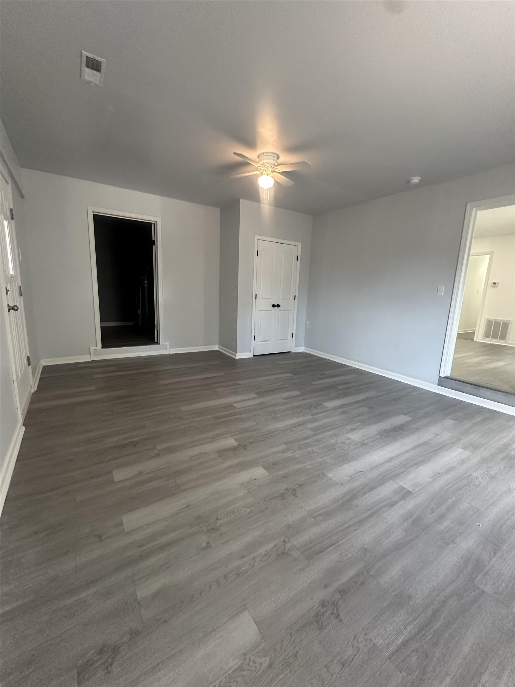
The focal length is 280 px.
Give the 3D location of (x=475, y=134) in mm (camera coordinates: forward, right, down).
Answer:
(2523, 1954, -1871)

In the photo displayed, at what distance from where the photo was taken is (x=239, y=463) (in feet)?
6.89

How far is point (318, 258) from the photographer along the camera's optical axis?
552 centimetres

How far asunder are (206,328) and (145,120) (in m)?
3.57

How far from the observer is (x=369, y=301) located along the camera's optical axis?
183 inches

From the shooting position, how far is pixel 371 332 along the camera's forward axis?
4633 mm

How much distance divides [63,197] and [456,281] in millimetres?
5503

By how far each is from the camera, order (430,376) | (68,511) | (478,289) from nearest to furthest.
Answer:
(68,511) < (430,376) < (478,289)

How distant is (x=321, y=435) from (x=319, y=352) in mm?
3224

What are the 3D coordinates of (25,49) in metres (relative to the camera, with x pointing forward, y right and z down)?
(1.81, -1.49, -1.89)

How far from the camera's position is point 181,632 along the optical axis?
1.07m

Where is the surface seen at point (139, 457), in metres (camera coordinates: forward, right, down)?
(2.14, -0.89, 0.87)

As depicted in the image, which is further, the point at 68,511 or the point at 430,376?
the point at 430,376

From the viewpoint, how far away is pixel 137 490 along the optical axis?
180 cm

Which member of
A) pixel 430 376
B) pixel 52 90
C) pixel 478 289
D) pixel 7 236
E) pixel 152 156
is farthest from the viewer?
pixel 478 289

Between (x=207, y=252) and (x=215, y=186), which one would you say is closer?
(x=215, y=186)

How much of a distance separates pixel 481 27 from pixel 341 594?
2.99 meters

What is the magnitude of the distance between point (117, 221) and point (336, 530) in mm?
7148

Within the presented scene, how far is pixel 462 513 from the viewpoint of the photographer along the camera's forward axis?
1.74 metres

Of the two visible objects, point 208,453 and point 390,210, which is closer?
point 208,453

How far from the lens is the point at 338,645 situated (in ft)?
3.45

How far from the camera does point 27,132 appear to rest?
2777 millimetres

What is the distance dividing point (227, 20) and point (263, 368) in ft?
12.2
